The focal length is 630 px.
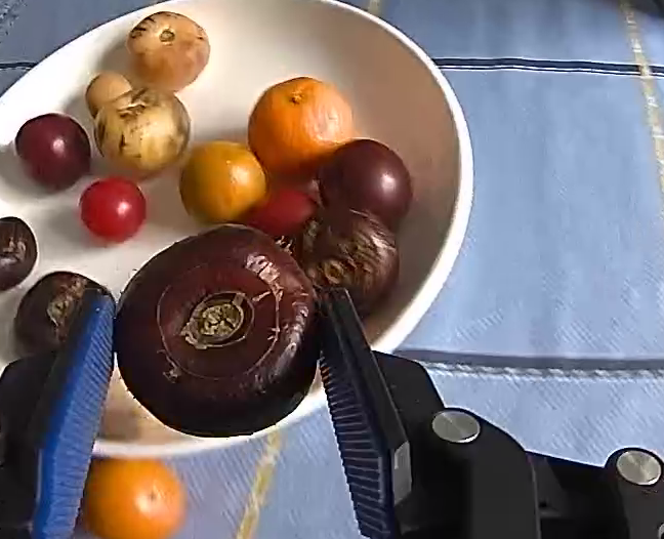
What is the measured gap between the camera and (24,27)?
1.326ft

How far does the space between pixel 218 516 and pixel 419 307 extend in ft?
0.35

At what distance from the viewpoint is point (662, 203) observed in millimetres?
261

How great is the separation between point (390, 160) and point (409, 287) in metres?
0.05

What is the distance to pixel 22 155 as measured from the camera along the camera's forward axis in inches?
11.10

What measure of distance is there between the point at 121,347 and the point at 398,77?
0.21m

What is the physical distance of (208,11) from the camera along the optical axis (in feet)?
1.07

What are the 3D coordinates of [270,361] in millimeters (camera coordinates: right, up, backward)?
(-11, -17, -117)

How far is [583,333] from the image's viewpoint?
240 mm

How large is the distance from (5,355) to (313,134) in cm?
16.4

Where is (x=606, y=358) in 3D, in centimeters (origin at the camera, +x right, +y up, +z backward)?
(10.9, -3.9, -23.3)

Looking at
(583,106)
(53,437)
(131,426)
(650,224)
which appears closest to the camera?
(53,437)

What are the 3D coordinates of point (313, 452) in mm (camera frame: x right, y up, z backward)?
(-5, -69, -232)

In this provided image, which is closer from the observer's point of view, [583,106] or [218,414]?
[218,414]

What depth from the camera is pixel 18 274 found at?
26.2 cm

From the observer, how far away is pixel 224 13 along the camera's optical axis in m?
0.33

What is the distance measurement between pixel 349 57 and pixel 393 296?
5.51 inches

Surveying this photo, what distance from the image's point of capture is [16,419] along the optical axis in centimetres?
7.7

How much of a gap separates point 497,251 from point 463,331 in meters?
0.04

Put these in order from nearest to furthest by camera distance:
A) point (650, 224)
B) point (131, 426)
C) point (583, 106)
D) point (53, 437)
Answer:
point (53, 437)
point (131, 426)
point (650, 224)
point (583, 106)

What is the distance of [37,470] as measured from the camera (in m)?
0.07

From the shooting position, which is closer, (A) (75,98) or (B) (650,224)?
(B) (650,224)

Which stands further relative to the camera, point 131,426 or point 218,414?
point 131,426
